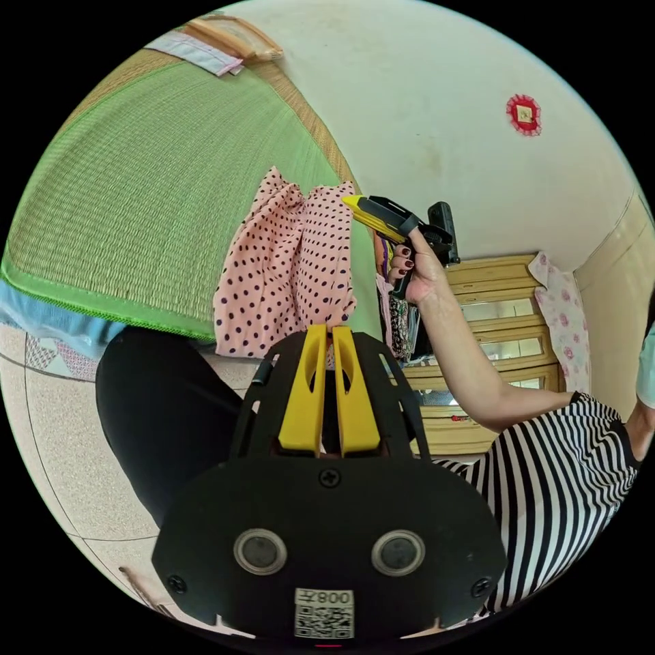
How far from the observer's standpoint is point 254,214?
0.242 metres

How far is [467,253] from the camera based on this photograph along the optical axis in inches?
59.82

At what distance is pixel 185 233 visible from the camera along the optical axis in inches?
6.63

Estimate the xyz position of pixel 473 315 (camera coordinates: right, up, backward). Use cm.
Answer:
(136.3, 18.3, -152.6)

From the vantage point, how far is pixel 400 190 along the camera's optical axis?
3.193ft

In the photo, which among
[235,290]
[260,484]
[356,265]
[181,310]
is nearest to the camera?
[260,484]

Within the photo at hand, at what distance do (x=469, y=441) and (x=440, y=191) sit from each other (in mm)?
2076

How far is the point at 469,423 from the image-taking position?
138.9cm

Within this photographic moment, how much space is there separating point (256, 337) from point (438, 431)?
1926 millimetres

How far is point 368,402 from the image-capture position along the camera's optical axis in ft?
0.251

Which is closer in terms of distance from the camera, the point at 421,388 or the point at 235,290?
the point at 235,290

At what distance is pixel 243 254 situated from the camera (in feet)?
0.721

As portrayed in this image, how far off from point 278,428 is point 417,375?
6.164 feet

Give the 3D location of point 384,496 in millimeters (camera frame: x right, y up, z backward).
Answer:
(15, -46, -42)

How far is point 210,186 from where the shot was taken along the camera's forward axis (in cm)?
19.0

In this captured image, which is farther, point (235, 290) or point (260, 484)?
point (235, 290)

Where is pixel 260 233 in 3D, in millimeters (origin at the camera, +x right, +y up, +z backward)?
(-100, 144, -242)

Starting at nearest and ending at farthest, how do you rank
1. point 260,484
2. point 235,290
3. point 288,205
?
point 260,484 → point 235,290 → point 288,205

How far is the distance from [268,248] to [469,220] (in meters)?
1.642

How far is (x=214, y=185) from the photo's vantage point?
0.644 feet

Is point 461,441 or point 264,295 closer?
point 264,295

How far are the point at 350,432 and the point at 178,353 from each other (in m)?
0.185

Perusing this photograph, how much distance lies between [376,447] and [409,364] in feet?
6.080
